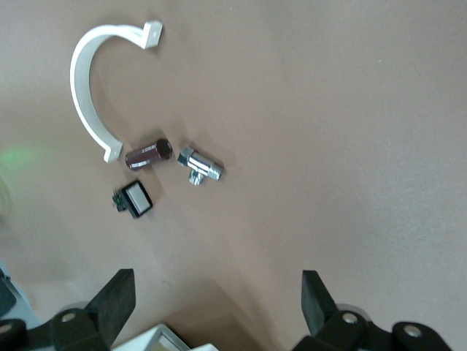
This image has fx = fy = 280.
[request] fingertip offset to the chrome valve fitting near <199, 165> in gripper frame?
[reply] left: 4 cm, up: 6 cm, forward: 20 cm
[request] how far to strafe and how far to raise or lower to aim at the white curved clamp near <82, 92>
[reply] left: 20 cm, up: 16 cm
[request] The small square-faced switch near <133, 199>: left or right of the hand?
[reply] left
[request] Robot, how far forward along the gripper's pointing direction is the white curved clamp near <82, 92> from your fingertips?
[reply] 23 cm
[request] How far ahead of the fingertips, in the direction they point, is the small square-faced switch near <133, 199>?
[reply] 25 cm
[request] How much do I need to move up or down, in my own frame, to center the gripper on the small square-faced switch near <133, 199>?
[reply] up: 1 cm
